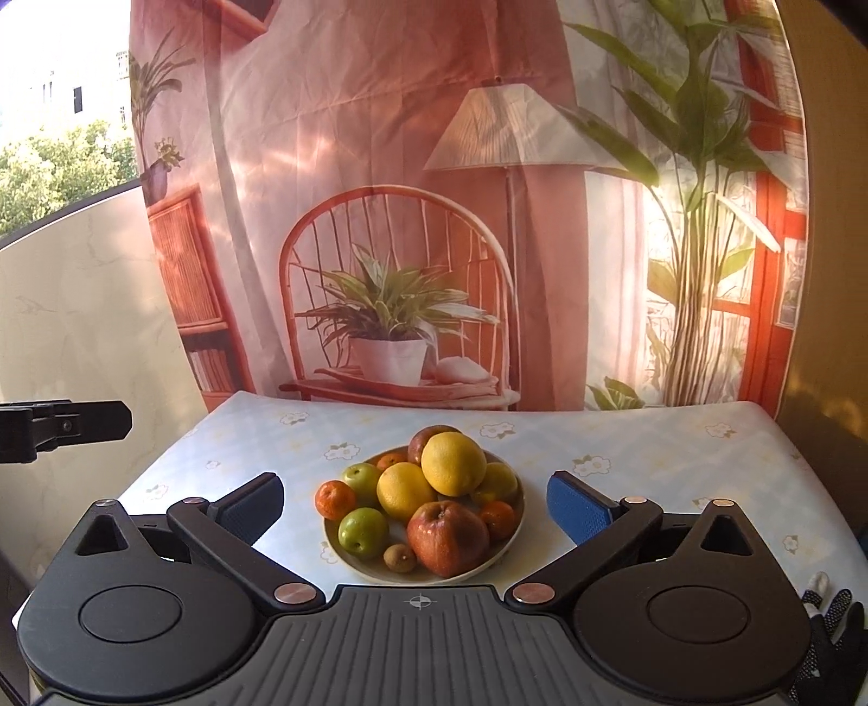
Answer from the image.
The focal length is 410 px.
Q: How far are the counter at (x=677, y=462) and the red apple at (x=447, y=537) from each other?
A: Looks like 29.1 centimetres.
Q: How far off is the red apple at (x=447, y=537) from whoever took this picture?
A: 29.8 centimetres, roughly.
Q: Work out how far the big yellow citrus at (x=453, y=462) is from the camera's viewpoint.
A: About 33.8 centimetres.
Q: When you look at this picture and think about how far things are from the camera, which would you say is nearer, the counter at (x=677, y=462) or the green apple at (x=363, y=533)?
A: Pretty sure it's the green apple.
